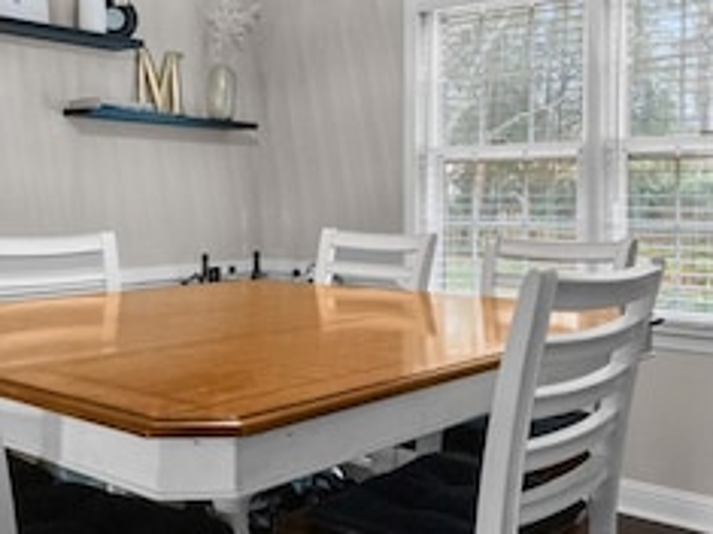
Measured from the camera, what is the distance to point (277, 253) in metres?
4.52

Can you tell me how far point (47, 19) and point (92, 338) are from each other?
2.23m

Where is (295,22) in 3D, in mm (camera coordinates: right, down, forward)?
(-284, -1178, 4318)

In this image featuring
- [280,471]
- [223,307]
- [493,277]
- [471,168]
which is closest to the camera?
[280,471]

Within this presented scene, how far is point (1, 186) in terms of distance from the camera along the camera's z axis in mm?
3535

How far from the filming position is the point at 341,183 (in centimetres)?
422

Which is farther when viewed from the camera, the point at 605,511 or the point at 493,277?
the point at 493,277

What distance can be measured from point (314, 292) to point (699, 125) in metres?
1.58

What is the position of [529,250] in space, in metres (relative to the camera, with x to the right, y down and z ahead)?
(0.51, -0.05, 2.64)

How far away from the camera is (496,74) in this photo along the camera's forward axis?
372 cm

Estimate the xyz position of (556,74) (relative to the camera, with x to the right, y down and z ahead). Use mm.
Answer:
(796, -767, 3535)

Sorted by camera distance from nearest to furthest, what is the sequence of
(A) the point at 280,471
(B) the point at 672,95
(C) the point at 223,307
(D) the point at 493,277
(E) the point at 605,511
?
(A) the point at 280,471
(E) the point at 605,511
(C) the point at 223,307
(D) the point at 493,277
(B) the point at 672,95

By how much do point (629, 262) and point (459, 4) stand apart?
1.90 metres

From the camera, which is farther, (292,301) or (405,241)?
(405,241)

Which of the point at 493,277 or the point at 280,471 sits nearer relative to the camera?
the point at 280,471

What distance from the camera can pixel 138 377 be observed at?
1.39 metres

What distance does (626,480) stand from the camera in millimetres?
3385

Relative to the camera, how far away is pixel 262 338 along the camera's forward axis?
1.78 m

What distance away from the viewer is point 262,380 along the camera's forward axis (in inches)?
53.7

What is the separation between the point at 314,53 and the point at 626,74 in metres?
1.55

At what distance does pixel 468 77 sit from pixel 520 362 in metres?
2.72

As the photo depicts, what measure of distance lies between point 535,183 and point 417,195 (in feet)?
1.84

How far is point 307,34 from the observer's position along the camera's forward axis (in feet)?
14.0
